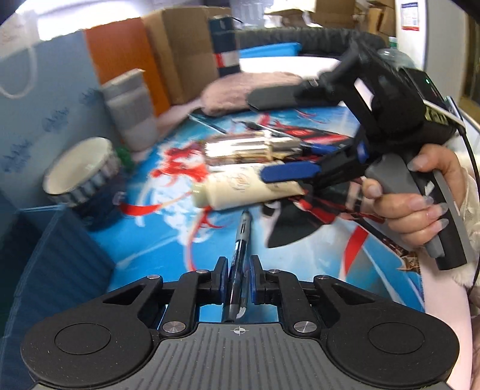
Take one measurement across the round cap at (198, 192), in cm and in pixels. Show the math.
Actual span ≈ 2.7 cm
Opposite edges: (196, 182), (202, 208)
Span in pixels = √((202 − 196)² + (208 − 182)²) = 27 px
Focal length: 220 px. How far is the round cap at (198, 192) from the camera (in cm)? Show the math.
Distance from the camera = focal length × actual span ÷ span in pixels = 220 × 2.7 ÷ 27 = 22.0 cm
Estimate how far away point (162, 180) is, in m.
0.302
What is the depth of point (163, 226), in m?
0.238
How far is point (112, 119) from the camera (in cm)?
33.6
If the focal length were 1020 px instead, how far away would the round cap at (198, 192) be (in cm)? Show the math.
Distance from the camera = focal length × actual span ÷ span in pixels = 1020 × 2.7 ÷ 27 = 102.0 cm
